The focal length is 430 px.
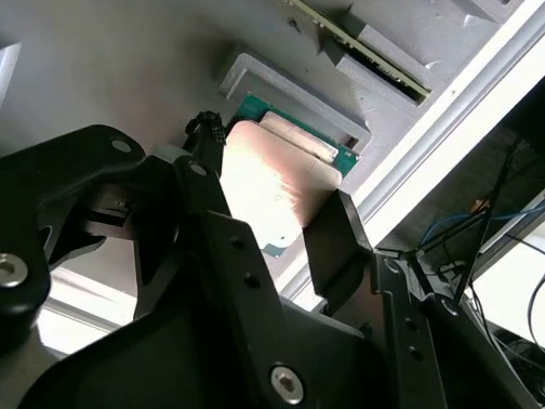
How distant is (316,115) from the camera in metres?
0.15

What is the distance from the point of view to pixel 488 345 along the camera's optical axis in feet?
0.35

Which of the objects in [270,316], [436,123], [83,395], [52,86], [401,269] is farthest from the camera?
[436,123]

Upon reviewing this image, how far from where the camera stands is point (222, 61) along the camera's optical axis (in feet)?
0.50

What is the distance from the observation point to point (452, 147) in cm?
18.7

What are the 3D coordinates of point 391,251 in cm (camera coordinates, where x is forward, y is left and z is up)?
(117.3, -31.8, -12.6)

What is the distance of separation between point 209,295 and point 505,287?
4.487 feet

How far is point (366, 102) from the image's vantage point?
166 mm

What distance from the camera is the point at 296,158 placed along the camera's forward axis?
147 mm

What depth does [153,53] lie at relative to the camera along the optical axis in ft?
0.49

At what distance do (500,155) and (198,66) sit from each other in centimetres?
118.4

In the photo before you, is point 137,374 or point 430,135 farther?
point 430,135

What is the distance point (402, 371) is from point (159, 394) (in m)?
0.05

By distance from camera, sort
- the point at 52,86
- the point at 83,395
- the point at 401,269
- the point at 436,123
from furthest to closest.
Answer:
the point at 436,123
the point at 52,86
the point at 401,269
the point at 83,395

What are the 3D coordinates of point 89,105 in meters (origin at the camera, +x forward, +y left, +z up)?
(0.158, 0.070, 0.038)

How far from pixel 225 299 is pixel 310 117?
95 millimetres

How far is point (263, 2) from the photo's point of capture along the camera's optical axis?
0.470 ft

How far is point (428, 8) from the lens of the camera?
0.15 metres

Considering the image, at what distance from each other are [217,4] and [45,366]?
0.403 feet

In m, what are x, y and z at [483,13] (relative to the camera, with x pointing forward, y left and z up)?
(0.129, -0.062, 0.056)

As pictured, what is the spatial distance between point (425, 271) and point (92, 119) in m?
1.28

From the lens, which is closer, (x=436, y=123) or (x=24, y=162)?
(x=24, y=162)

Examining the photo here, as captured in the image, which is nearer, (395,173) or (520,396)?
(520,396)
